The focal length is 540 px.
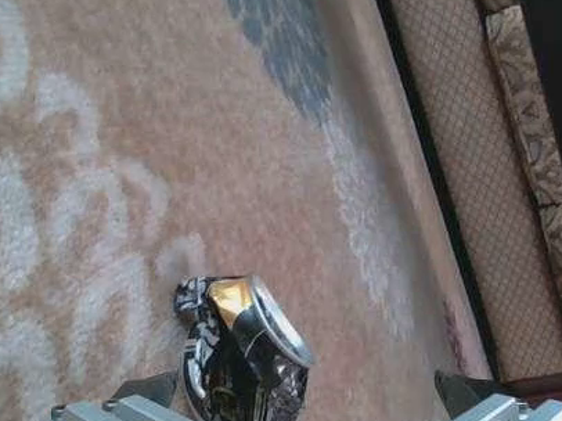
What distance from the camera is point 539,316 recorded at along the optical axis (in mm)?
1628

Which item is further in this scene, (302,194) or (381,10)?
(381,10)

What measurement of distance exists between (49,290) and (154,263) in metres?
0.065

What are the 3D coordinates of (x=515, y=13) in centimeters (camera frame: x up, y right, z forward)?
(52.1, 62.2, 147.6)

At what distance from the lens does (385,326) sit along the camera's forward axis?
0.608 m

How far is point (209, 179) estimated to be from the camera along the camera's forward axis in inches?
12.81

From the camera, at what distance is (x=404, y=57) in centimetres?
164.0

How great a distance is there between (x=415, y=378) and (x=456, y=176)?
106.4cm

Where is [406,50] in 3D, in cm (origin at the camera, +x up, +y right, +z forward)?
(46.2, 36.4, 161.6)

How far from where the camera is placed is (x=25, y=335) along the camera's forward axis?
17.2 cm

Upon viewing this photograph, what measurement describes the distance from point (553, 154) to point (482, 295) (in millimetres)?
470

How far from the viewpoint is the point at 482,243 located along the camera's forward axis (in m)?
1.641

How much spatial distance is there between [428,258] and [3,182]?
0.982 meters

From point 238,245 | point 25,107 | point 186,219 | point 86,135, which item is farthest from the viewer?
point 238,245

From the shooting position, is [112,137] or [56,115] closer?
[56,115]

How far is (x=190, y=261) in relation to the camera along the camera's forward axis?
0.278 metres

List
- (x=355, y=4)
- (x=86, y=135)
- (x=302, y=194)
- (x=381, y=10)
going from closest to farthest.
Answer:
1. (x=86, y=135)
2. (x=302, y=194)
3. (x=355, y=4)
4. (x=381, y=10)

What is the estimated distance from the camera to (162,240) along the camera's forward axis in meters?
0.260

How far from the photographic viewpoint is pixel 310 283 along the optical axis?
43.0cm

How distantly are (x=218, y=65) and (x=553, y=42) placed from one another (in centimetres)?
97.5

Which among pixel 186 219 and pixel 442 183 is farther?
pixel 442 183

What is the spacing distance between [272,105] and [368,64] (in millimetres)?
687

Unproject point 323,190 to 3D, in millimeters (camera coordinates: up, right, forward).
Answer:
(19, 41, 535)
